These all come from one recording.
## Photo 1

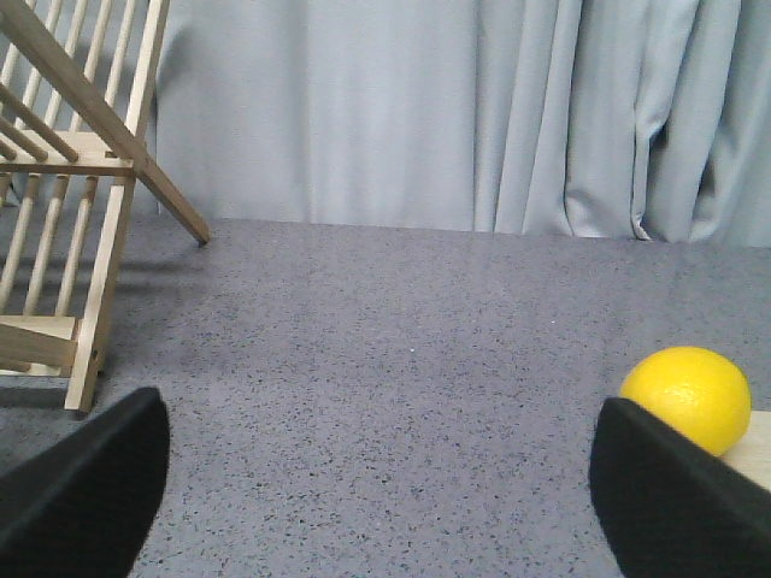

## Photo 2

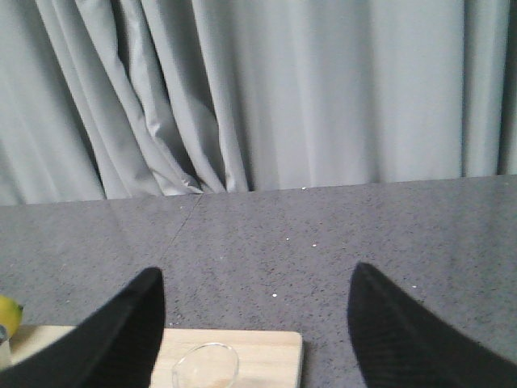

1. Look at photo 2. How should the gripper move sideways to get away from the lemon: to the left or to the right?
right
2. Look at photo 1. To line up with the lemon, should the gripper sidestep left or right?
right
